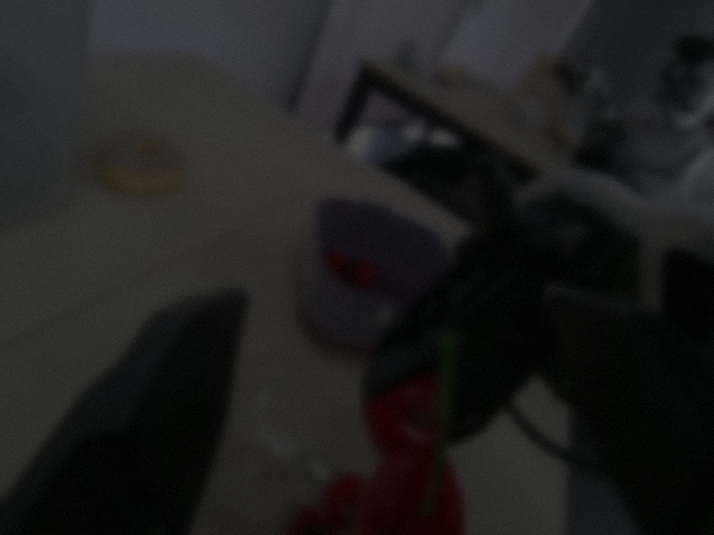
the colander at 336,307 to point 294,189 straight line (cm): 26.4
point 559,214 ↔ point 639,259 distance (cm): 2.9
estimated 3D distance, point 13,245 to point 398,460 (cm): 36.1
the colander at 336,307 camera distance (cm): 34.3
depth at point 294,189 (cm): 56.3
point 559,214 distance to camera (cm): 14.8
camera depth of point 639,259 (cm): 14.3
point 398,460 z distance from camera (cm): 10.7
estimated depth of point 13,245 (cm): 33.3
